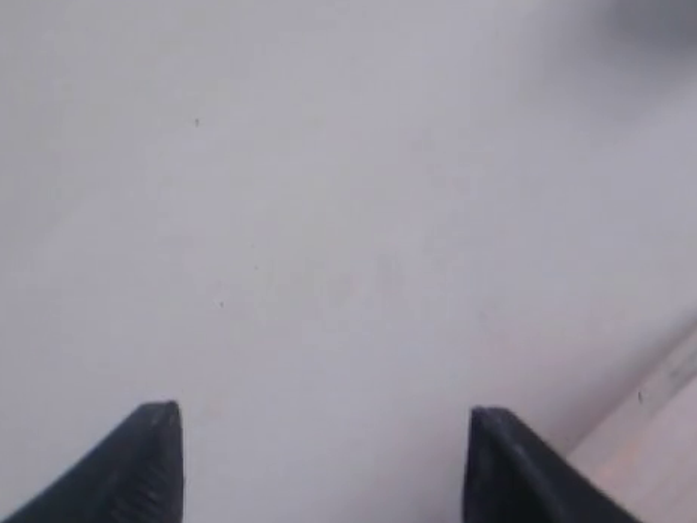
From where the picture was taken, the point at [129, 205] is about 29cm away.
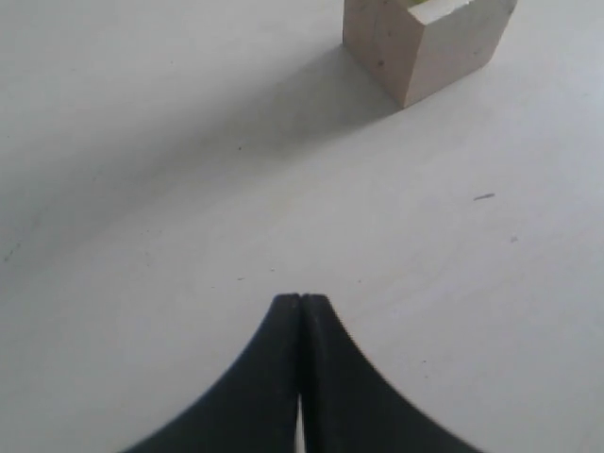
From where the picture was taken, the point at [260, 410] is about 7cm away.
